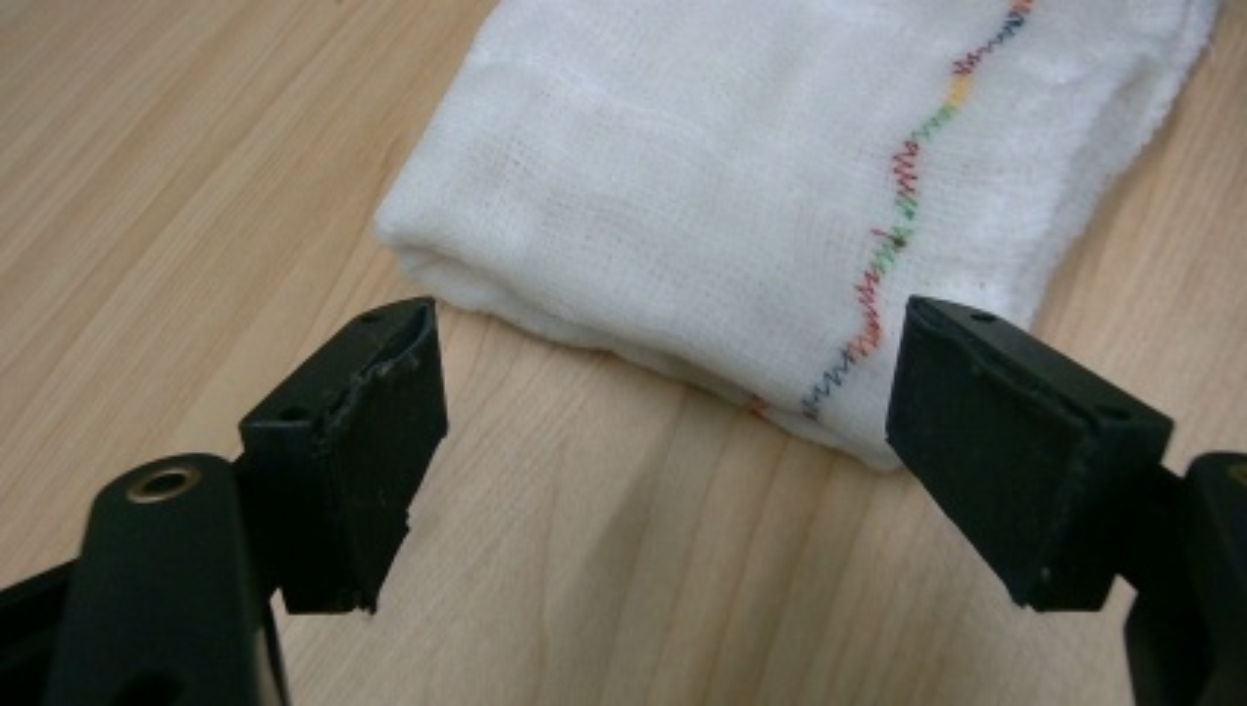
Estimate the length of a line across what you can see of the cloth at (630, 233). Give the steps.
Actual size ~ 14.7 cm
Edges: (380, 233), (1074, 233)
Size in the image = 1074 - 380 = 694 px
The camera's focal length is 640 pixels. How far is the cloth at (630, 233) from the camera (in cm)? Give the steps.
Distance = focal length * actual size / size in the image = 640 * 14.7 / 694 = 13.6 cm
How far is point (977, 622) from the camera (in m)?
0.112
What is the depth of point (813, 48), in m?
0.136
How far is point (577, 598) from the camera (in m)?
0.128
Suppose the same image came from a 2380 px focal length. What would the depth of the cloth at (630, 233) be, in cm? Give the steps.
Distance = focal length * actual size / size in the image = 2380 * 14.7 / 694 = 50.4 cm
